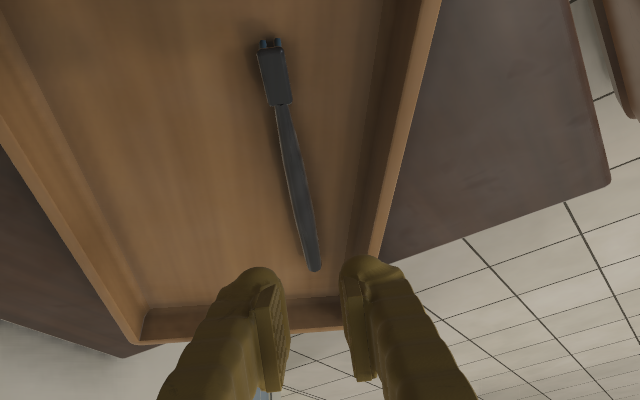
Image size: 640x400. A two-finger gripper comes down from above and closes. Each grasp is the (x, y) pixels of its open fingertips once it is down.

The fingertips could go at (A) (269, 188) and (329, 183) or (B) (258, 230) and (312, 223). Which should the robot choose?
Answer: A

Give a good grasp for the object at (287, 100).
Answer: [[265, 179], [328, 169]]

